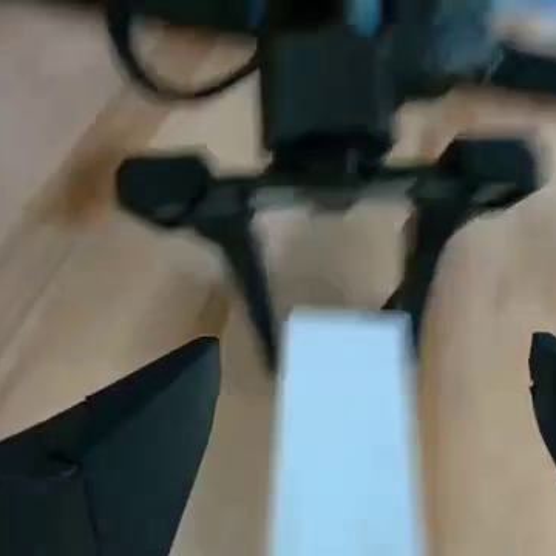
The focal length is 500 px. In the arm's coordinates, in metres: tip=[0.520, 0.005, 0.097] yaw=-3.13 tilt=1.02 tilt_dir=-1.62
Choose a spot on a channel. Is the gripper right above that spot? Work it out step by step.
Channel: pixel (343, 417)
Spot straight below the gripper: (350, 477)
Error right in the picture ≈ -0.003 m
Error up in the picture ≈ 0.021 m
Picture right, in the arm's axes = (cos(yaw), sin(yaw)) = (cos(-3.13), sin(-3.13)) = (-1.000, -0.012)
Picture up, in the arm's axes = (-sin(yaw), cos(yaw)) = (0.012, -1.000)
Move = error right · picture right + error up · picture up = -0.003 · (-1.000, -0.012) + 0.021 · (0.012, -1.000) = (0.003, -0.021) m
New position = tip + move = (0.520, 0.005) + (0.003, -0.021) = (0.523, -0.016) m
Distance to move = √(0.003² + (-0.021)²) = 0.021 m
Lined up (within 0.02 m)? 0.021 ≥ 0.02, so no
